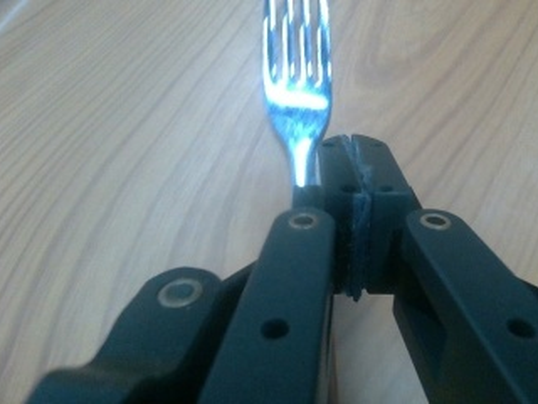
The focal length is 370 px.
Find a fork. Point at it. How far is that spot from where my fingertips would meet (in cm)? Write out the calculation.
Where the fingertips would meet: pixel (340, 186), depth ~ 10.8 cm
Fork: pixel (296, 36), depth ~ 12.4 cm
Ahead = object depth - fingertip depth = 12.4 - 10.8 = 1.6 cm
Right of the fingertips ~ -1.4 cm
Down from the fingertips ~ -5.2 cm
Total distance = sqrt(ahead**2 + right**2 + down**2) = sqrt(1.6**2 + (-1.4)**2 + (-5.2)**2) = 5.6 cm
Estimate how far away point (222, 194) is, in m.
0.124
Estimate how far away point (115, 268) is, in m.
0.116
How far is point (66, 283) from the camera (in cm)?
11.4
